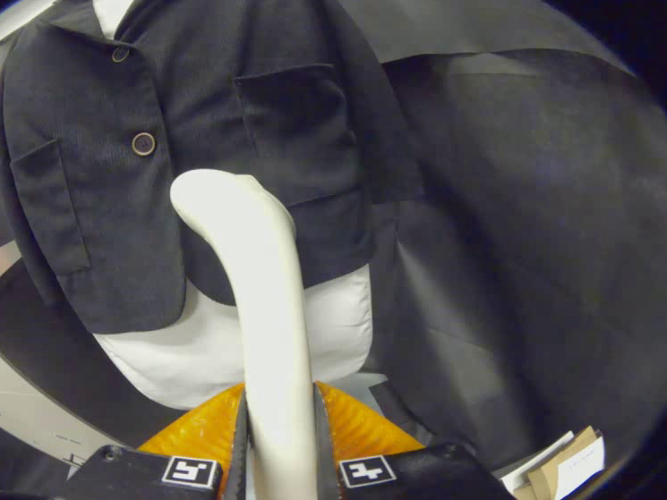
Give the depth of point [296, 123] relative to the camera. 9.2 inches.
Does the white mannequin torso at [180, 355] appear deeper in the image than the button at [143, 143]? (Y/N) Y.
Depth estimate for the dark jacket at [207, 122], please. 8.2 inches.
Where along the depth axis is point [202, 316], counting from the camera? 10.5 inches.
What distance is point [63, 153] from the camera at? 6.4 inches.
